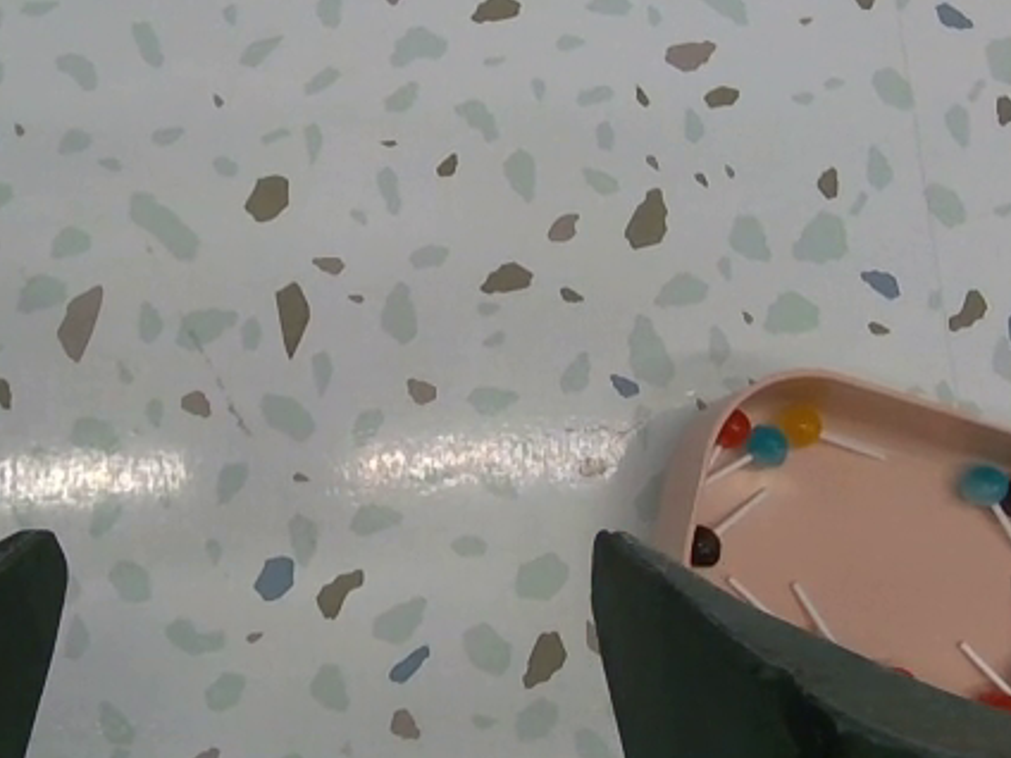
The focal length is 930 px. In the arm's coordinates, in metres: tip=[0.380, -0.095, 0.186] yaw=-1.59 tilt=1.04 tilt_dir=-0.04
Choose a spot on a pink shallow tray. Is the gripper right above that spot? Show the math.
Pink shallow tray: at (909, 568)
Going straight down, the gripper lands at: (325, 569)
Error right in the picture: about 0.205 m
Error up in the picture: about 0.000 m
Picture right, in the arm's axes = (cos(yaw), sin(yaw)) = (cos(-1.59), sin(-1.59)) = (-0.019, -1.000)
Picture up, in the arm's axes = (-sin(yaw), cos(yaw)) = (1.000, -0.019)
Move = error right * picture right + error up * picture up = 0.205 * (-0.019, -1.000) + 0.000 * (1.000, -0.019) = (-0.004, -0.205) m
Goal = tip + move = (0.380, -0.095) + (-0.004, -0.205) = (0.376, -0.300) m
Length of the move = sqrt((-0.004)^2 + (-0.205)^2) = 0.205 m
Lined up (within 0.02 m)? 0.205 >= 0.02, so no
